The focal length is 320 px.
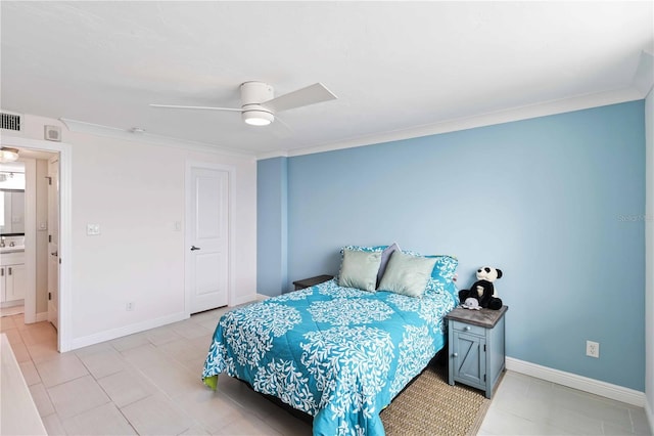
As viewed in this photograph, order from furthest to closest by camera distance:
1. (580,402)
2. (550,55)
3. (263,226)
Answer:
(263,226)
(580,402)
(550,55)

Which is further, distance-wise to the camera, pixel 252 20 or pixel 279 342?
pixel 279 342

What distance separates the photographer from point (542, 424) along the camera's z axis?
2.17 m

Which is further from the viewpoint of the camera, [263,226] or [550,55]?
[263,226]

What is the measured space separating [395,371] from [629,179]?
7.38 ft

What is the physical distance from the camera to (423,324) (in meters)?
2.47

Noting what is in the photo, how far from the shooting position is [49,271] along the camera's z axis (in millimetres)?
4141

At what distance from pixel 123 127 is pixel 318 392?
336 centimetres

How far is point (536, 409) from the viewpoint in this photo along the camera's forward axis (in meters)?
2.32

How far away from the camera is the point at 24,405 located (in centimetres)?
136

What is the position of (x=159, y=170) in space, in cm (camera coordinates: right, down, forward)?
(-209, -59, 401)

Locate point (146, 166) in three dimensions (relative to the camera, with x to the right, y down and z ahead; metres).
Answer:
(-2.19, -0.63, 3.89)

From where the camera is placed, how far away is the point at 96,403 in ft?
7.88

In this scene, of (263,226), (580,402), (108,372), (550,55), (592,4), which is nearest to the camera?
(592,4)

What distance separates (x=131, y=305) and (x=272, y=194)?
231 cm

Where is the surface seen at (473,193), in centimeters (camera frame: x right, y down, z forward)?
(144, -24, 314)

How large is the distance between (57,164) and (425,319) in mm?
4179

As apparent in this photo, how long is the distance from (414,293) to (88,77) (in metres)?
3.02

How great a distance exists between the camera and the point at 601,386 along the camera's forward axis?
8.19 feet

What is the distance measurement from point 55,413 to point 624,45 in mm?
4319

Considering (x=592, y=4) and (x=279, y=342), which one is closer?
(x=592, y=4)

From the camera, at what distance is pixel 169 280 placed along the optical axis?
4.12m

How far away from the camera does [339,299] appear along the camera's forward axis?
2.94m
